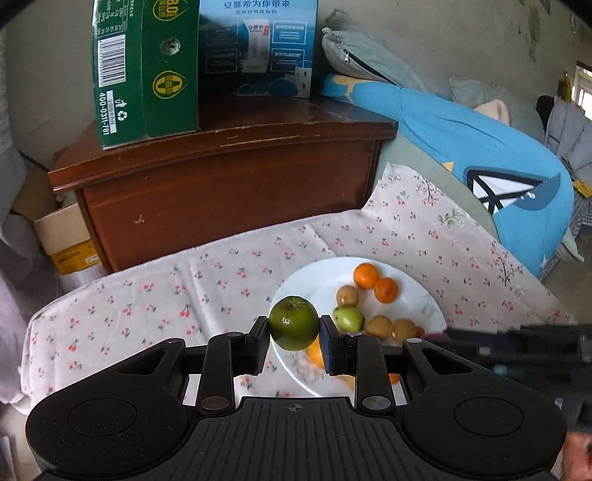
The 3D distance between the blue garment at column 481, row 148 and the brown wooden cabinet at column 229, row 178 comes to 13.2 in.
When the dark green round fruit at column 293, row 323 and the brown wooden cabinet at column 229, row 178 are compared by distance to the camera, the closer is the dark green round fruit.
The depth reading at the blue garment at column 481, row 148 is 11.1 in.
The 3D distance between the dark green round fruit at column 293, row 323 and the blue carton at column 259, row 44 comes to 20.8 in.
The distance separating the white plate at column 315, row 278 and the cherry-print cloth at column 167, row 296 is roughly 7.3 in.
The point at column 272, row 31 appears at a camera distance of 15.8 in.
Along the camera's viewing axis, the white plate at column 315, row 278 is 13.5 in out.
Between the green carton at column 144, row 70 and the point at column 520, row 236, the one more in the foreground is the green carton at column 144, row 70.
